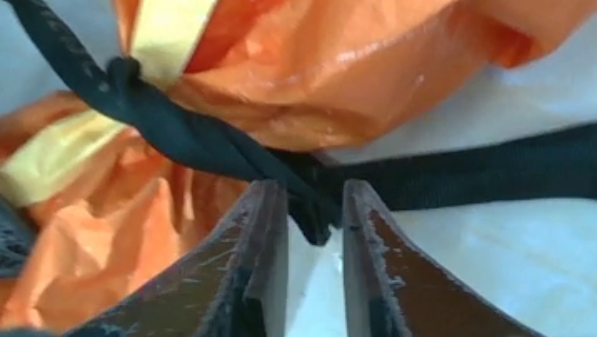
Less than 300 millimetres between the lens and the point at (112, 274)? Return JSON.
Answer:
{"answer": true}
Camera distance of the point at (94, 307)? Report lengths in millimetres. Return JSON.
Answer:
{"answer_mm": 183}
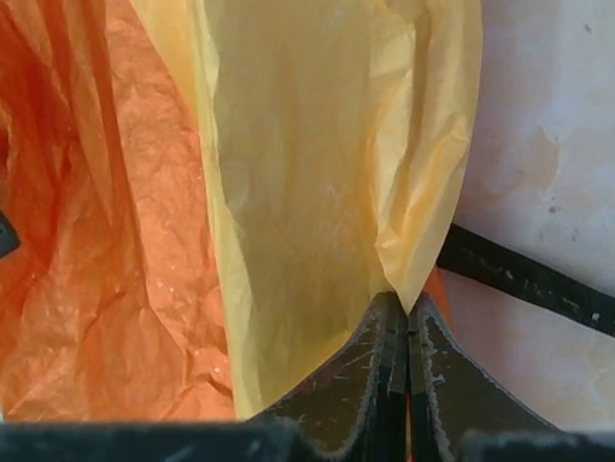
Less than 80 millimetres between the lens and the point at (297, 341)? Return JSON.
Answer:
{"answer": false}
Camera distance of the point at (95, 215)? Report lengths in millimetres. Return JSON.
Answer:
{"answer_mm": 251}
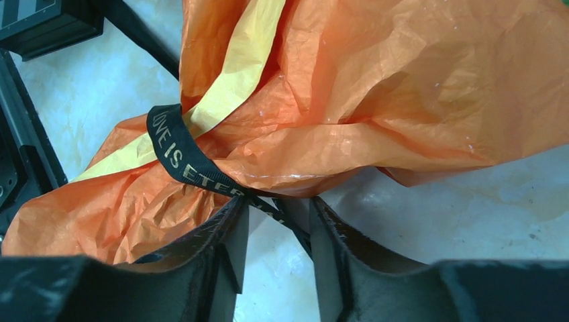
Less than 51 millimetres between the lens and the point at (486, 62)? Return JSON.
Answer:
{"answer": false}
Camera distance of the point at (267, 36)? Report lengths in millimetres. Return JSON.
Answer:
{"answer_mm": 131}
